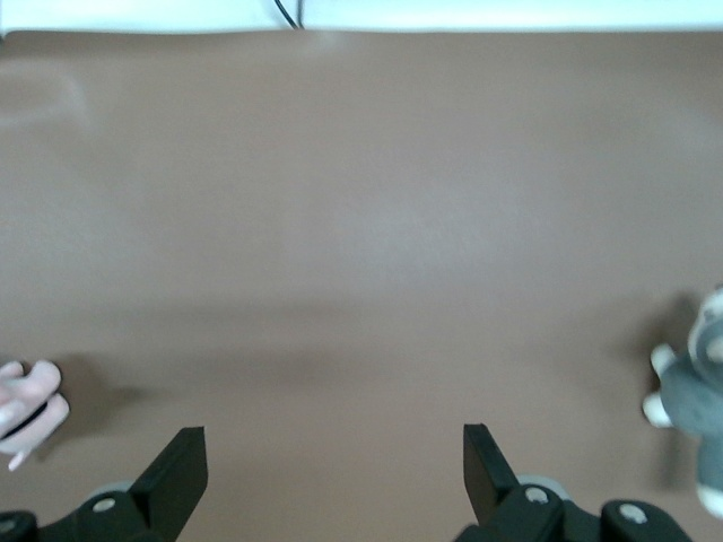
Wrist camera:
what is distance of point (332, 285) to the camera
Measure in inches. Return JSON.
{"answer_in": 24.7}
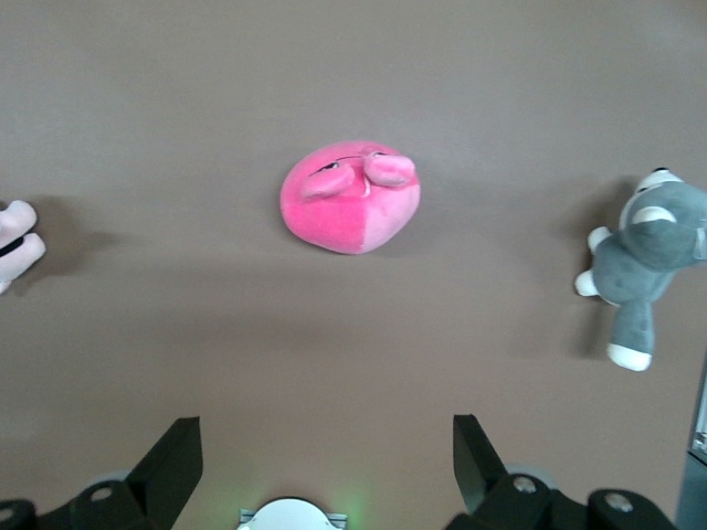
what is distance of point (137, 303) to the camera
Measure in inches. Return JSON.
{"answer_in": 26.5}
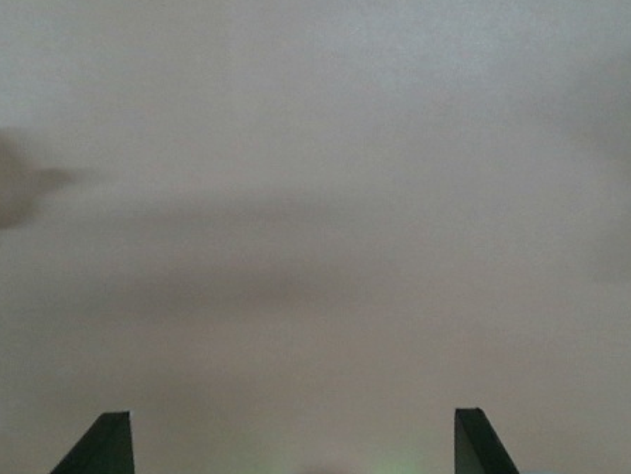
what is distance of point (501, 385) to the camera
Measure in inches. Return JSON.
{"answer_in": 27.7}
